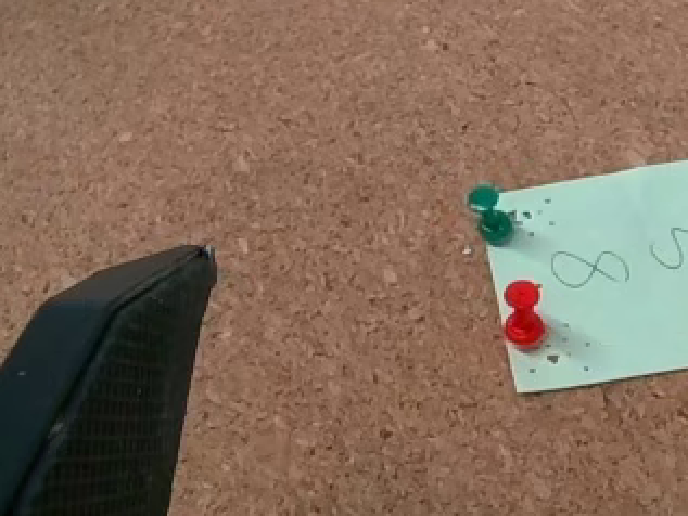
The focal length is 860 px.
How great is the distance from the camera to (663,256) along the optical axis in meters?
0.173

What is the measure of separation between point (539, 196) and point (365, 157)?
0.043 metres

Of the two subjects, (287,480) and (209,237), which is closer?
(287,480)

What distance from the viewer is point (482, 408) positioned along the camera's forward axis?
0.163 m

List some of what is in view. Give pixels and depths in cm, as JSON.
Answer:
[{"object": "green-headed pin", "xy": [489, 213], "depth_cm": 17.7}, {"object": "green note", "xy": [667, 261], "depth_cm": 17.3}]

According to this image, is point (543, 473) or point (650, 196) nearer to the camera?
point (543, 473)

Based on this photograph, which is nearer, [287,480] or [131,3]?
[287,480]

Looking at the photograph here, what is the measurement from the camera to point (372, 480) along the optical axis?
15.9cm

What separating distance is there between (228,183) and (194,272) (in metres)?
0.111

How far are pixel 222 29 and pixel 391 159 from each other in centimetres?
7.4

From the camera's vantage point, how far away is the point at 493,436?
0.523 feet

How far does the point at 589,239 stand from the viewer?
7.05 inches

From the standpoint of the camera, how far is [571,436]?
0.156 m

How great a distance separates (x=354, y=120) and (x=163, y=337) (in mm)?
132

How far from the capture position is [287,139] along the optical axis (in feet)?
0.700

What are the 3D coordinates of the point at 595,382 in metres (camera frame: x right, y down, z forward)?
(0.048, 0.024, 0.160)

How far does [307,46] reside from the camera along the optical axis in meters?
0.233

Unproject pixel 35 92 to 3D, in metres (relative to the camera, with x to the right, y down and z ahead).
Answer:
(-0.085, -0.046, 0.242)
